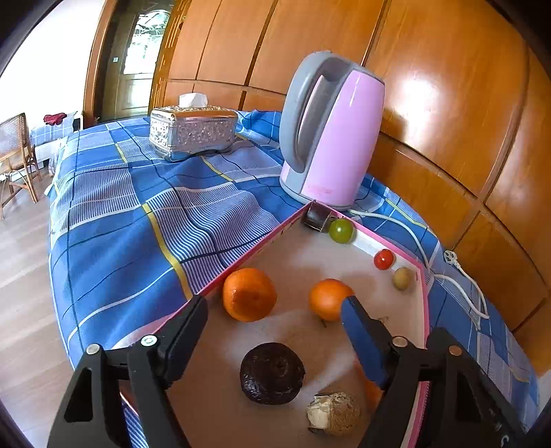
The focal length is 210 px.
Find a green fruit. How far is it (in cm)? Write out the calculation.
Position in the image: (341, 231)
Edge pixels: (329, 226), (353, 234)
Size in pixels = sqrt((353 - 329)^2 + (234 - 226)^2) = 25 px
True size: about 3.3 cm
Depth = focal length * true size / size in pixels = 210 * 3.3 / 25 = 27.7 cm
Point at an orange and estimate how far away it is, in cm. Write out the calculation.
Position in the image: (249, 296)
Edge pixels: (223, 304), (273, 284)
Size in pixels = sqrt((273 - 223)^2 + (304 - 284)^2) = 54 px
True size: about 3.7 cm
Depth = focal length * true size / size in pixels = 210 * 3.7 / 54 = 14.4 cm
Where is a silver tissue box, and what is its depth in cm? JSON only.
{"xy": [180, 132], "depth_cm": 32.8}
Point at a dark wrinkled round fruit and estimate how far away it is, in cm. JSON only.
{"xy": [272, 370], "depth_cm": 10.9}
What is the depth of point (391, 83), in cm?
33.1
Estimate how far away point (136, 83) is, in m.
2.267
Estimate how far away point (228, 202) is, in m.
0.277
